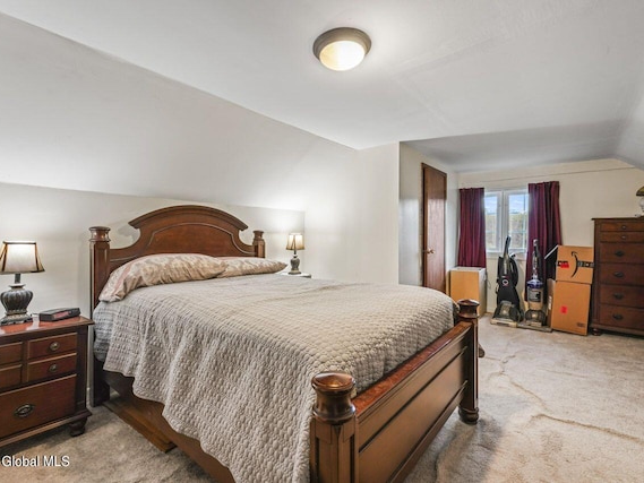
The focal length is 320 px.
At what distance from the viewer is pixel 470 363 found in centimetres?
207

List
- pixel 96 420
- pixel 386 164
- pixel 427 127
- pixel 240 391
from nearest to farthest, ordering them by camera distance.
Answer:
pixel 240 391 < pixel 96 420 < pixel 427 127 < pixel 386 164

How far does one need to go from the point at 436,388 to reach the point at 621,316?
343 cm

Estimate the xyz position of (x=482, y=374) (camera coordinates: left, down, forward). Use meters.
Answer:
(-1.36, 1.13, 2.76)

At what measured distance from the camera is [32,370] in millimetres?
1815

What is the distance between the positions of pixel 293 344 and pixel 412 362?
1.91ft

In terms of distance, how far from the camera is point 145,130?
7.92 ft

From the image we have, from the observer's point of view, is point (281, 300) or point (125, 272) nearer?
point (281, 300)

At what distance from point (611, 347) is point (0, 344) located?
5.03m

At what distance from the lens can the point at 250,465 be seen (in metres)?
1.13

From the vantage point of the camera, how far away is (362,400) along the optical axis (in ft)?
3.57

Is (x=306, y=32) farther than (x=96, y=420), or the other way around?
(x=96, y=420)

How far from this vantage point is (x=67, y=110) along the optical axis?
2031 mm

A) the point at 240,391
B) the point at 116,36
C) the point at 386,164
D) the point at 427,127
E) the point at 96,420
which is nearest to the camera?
the point at 240,391

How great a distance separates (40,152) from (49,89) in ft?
1.53

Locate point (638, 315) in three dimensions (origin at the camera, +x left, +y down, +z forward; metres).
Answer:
(-3.46, 0.80, 3.57)

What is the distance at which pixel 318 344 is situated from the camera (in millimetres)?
1142

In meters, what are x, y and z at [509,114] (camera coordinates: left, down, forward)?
(-1.54, -1.04, 2.67)

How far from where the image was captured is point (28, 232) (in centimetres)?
220

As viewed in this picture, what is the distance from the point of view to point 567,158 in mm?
4120

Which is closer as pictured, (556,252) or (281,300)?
(281,300)

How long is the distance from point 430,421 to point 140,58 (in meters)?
2.48

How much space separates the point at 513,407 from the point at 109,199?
339 cm
